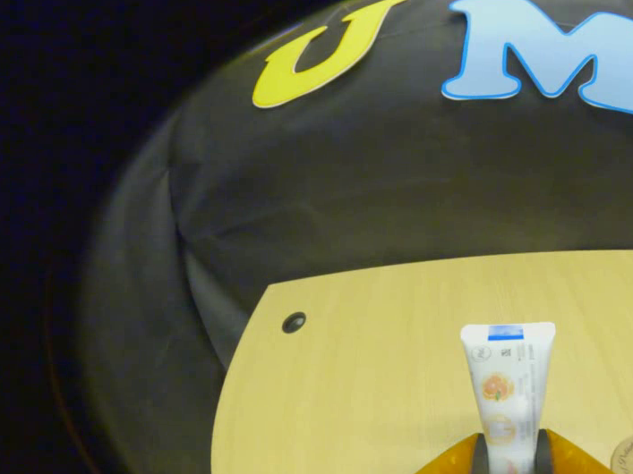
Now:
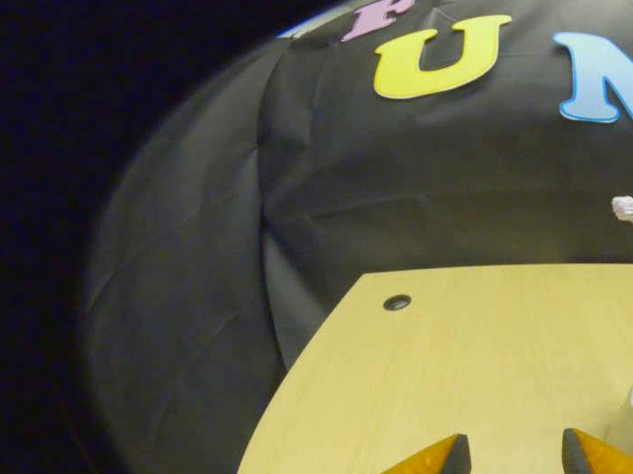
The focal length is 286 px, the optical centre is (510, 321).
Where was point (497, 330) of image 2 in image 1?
[377, 356]
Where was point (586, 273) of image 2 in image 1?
[485, 270]
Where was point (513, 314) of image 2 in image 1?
[395, 334]
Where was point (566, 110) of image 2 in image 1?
[449, 89]
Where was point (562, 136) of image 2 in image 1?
[447, 121]
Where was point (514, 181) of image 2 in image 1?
[395, 176]
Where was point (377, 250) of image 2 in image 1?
[280, 259]
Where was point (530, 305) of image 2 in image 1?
[413, 321]
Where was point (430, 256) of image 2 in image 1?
[325, 261]
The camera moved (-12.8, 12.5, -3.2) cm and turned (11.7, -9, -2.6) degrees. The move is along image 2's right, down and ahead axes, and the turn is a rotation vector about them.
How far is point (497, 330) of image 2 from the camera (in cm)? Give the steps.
In image 1: (377, 356)
Lens distortion: too large to triangulate
Estimated depth ≈ 45.5 cm
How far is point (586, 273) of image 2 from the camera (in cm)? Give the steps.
In image 1: (485, 270)
Lens distortion: too large to triangulate
Estimated depth ≈ 61.9 cm
